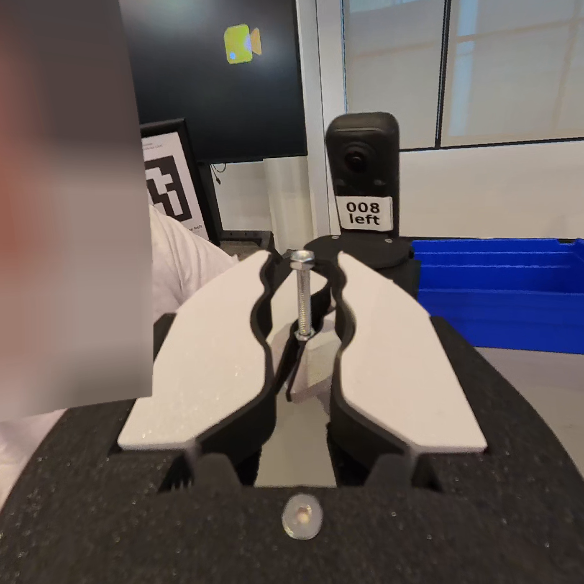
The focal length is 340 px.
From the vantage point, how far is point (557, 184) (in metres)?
2.342

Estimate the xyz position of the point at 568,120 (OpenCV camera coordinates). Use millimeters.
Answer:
(1924, -1198, 2216)

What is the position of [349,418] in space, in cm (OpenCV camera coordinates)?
(1.2, 2.6, 6.9)

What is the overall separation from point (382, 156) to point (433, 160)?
274.3 centimetres

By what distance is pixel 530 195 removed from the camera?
243.5cm

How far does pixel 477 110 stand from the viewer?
2.366 meters

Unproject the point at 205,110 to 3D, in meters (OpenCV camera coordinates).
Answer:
(-0.417, -0.897, 1.643)

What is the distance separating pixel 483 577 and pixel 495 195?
302.7 centimetres

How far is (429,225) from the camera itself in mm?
2785

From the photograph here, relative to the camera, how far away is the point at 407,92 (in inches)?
96.75

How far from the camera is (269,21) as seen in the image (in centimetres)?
138.5

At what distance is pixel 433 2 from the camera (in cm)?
217.2

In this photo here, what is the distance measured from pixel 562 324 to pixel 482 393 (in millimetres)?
493

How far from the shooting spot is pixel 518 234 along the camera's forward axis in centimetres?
258.2

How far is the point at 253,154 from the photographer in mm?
1679

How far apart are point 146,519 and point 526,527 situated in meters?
0.057

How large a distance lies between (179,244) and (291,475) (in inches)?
11.78
